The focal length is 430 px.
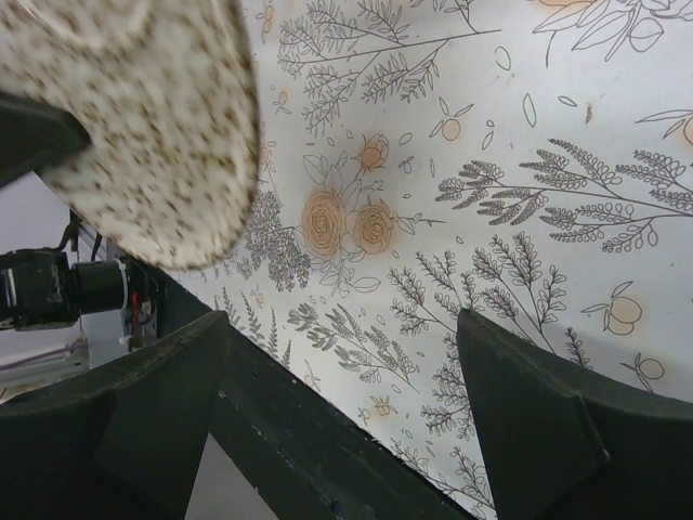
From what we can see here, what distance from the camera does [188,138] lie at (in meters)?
0.13

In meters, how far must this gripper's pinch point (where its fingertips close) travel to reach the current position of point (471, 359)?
0.04

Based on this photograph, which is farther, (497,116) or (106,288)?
(106,288)

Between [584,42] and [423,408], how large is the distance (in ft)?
0.55

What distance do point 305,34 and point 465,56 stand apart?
0.379 feet

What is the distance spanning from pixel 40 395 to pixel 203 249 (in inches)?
3.64

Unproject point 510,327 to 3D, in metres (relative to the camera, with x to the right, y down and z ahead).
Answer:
(0.067, 0.026, 0.174)

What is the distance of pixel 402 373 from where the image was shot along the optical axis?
0.22 meters

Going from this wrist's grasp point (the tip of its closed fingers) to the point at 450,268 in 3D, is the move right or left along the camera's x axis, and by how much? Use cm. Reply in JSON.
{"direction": "right", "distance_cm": 4.9}

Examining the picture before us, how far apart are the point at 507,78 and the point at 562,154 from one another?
38 millimetres

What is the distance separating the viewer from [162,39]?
11.3cm

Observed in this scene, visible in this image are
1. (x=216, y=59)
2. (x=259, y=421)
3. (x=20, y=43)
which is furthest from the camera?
(x=259, y=421)

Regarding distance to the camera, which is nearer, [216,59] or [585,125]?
[216,59]

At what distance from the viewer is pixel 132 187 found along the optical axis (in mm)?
160

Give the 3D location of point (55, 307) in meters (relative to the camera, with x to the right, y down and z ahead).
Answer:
(-0.309, 0.045, 0.447)

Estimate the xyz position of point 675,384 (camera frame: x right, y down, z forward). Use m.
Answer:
(0.105, 0.038, 0.135)

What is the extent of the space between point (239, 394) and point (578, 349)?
27.3 centimetres

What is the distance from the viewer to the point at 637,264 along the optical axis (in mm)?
140

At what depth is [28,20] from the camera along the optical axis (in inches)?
4.99

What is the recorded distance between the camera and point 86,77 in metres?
0.13

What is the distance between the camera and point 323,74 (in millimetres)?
244

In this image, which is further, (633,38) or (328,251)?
(328,251)

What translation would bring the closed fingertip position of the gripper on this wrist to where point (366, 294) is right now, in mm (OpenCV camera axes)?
(12, -3, 84)

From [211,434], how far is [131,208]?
297 millimetres

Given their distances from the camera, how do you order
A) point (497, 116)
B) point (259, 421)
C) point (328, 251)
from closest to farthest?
point (497, 116), point (328, 251), point (259, 421)

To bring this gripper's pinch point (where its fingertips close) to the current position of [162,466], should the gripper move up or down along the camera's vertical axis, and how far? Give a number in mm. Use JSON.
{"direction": "down", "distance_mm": 26}

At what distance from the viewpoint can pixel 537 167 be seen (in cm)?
16.1
